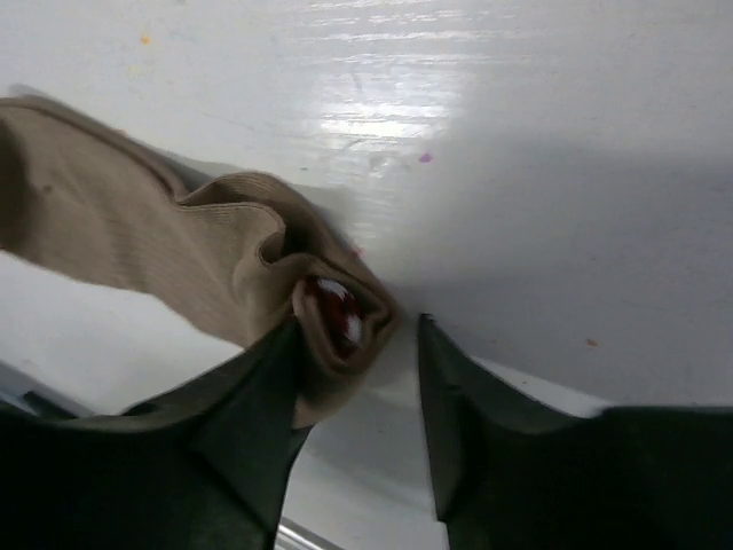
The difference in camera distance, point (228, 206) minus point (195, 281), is -38 millimetres.
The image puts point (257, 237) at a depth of 145 millimetres.
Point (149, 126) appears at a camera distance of 160 millimetres.
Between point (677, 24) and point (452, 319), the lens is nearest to point (677, 24).
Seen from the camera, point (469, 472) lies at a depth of 69 millimetres.
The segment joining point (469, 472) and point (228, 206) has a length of 111 millimetres.
